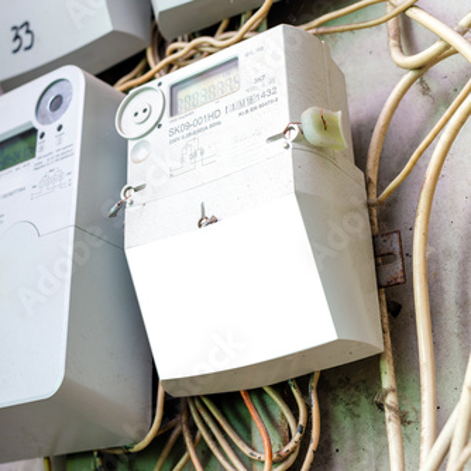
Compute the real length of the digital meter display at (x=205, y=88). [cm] 4.0
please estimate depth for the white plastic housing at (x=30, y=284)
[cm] 68.2
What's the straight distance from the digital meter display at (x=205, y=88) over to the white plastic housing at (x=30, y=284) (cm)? 13.9
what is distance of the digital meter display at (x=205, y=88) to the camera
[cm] 67.3
